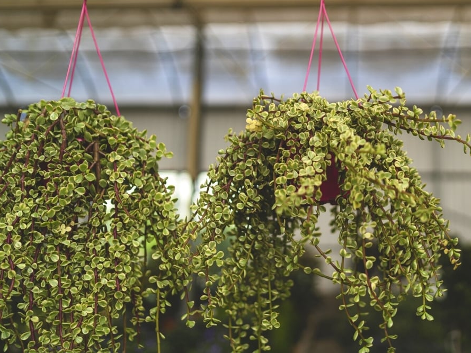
Question: Let me know the depth of the pink hanging cord seen at x=320, y=55.
a. 5471 millimetres b. 1155 millimetres c. 2514 millimetres d. 531 millimetres
Answer: b. 1155 millimetres

Question: How far does the magenta rope seen at x=101, y=63 lie from the point of view of this shot?
a. 1174 millimetres b. 2315 millimetres
Answer: a. 1174 millimetres

